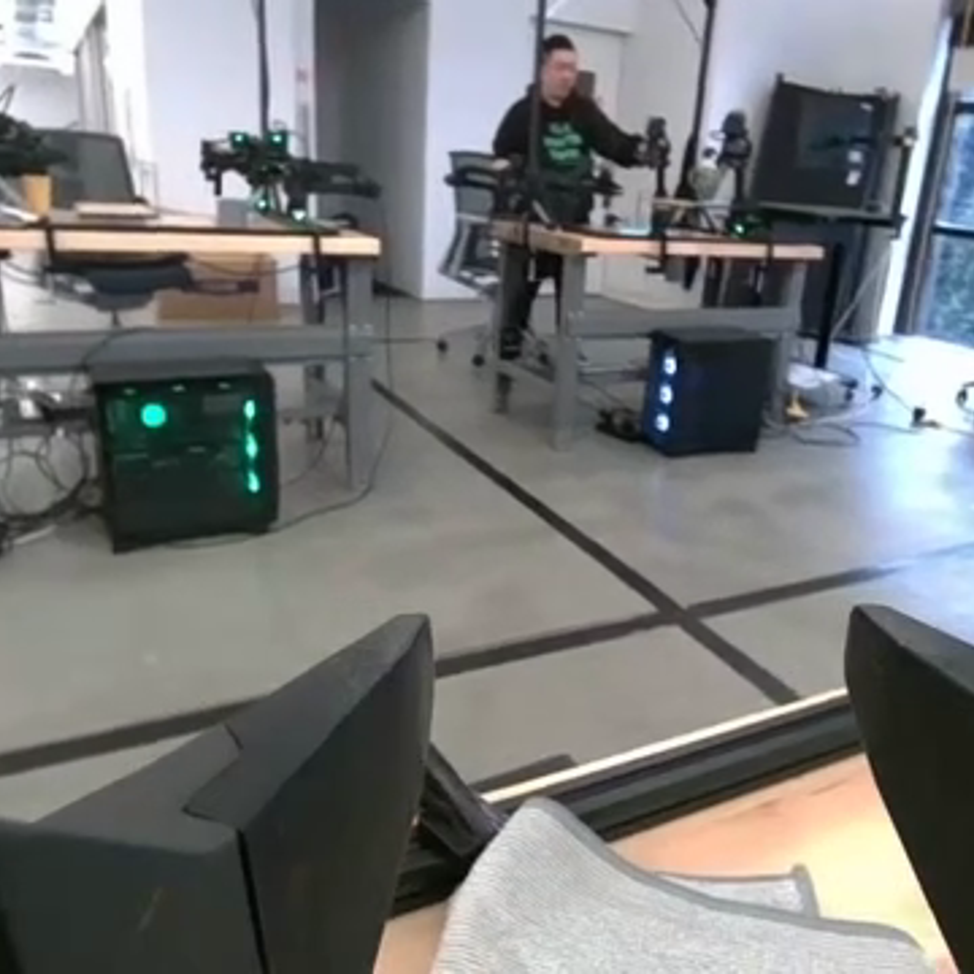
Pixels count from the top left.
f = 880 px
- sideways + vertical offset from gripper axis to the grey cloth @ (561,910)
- 0.01 metres to the left and 0.17 metres down
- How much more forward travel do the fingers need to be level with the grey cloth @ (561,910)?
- 0.12 metres
